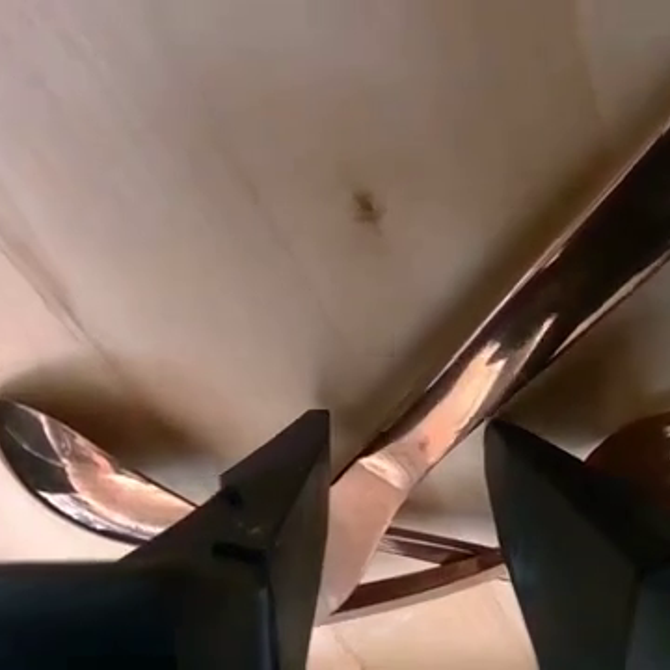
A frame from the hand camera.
1. Someone wants to drag the long copper handle near (551, 296) to the spoon near (49, 462). Do they drag it right or left in the picture?
Left.
2. If someone slid the long copper handle near (551, 296) over to the spoon near (49, 462), would it travel up or down in the frame?
Down.
